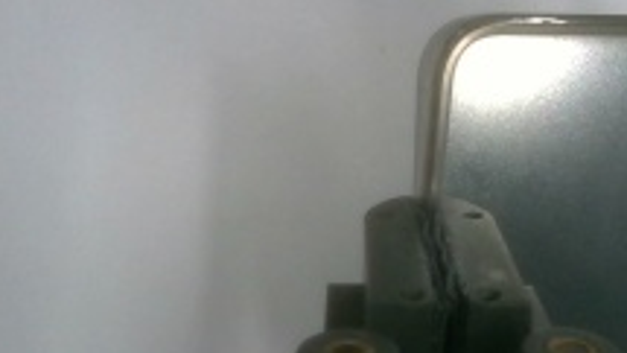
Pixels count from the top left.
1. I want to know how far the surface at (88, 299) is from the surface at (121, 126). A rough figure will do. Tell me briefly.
Looks like 2 inches.
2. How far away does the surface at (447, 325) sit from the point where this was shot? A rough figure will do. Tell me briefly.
3 inches.
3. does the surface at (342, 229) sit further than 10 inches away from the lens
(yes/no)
No.
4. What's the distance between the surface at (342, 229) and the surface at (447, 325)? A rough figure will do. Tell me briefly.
Roughly 4 inches in a straight line.
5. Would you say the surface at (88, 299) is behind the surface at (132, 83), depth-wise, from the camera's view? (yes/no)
No.
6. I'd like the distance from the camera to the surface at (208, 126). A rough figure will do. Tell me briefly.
I'd say 7 inches.
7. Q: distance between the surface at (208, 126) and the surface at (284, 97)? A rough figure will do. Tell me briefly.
1 inch or so.
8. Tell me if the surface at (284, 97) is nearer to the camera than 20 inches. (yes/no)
Yes.
